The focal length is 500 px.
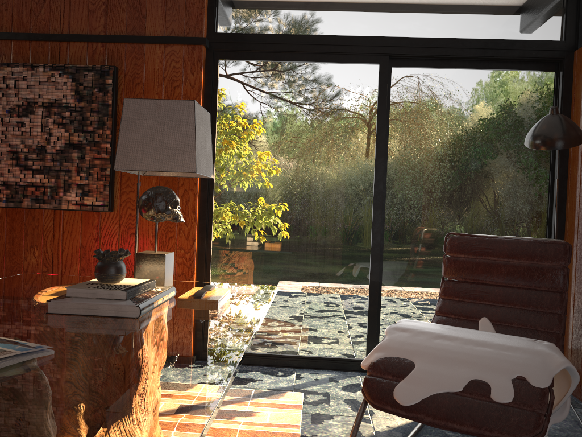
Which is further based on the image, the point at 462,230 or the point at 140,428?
the point at 462,230

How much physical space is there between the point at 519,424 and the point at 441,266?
5.55ft

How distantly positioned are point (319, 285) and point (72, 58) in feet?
6.69

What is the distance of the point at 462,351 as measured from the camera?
172 centimetres

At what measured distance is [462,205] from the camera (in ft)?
10.1

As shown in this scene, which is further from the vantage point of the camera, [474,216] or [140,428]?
[474,216]

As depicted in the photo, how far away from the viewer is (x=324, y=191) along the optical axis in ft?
10.1

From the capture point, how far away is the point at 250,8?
308cm

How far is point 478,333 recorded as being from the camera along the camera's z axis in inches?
72.5

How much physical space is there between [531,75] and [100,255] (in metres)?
2.69

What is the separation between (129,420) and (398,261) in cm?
249

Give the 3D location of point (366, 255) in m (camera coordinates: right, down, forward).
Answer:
(0.46, 0.22, 3.07)

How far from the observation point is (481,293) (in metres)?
2.49

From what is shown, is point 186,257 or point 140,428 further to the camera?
point 186,257

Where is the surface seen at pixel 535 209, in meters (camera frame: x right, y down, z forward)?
(1.48, -0.05, 3.06)

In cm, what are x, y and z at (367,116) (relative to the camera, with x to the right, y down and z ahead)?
(46, -61, 305)

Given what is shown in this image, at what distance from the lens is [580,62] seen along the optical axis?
2.89 meters

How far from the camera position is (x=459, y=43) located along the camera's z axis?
3.00 m

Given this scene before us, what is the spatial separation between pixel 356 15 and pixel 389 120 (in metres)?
0.66

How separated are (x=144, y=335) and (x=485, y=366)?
1.08 meters

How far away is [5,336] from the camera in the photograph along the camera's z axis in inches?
48.4
